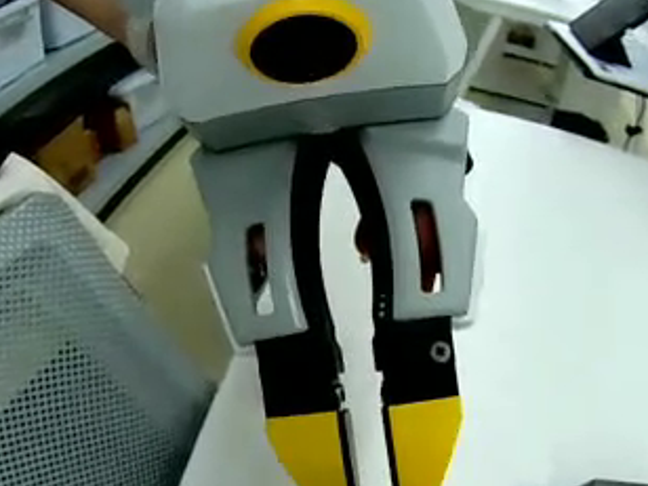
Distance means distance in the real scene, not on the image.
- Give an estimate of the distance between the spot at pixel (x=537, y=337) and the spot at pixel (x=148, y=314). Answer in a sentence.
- I get 25.5 centimeters.
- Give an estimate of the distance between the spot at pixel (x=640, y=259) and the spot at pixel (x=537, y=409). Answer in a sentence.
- I get 22.4 centimeters.
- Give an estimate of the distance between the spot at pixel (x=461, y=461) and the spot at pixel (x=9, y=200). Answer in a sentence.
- I get 27.5 centimeters.
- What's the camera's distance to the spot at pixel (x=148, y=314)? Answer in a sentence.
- The spot at pixel (x=148, y=314) sits about 23.2 centimeters away.
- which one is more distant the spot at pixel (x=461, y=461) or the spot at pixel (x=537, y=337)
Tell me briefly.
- Farther: the spot at pixel (x=537, y=337)
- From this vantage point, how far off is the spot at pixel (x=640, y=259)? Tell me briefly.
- Looks like 35.2 centimeters.
